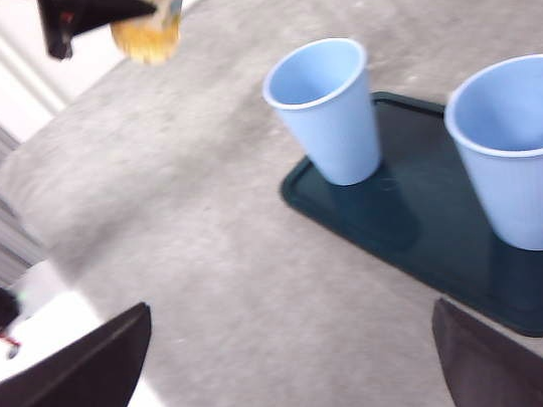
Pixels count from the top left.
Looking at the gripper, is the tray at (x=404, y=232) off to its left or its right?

Right.

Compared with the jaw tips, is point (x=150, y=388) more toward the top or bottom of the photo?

Bottom.

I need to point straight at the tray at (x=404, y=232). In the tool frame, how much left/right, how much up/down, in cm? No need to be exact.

9 cm to the right, 8 cm down.

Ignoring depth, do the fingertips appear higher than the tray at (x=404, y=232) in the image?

No.

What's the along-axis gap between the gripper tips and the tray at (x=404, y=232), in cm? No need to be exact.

22 cm.

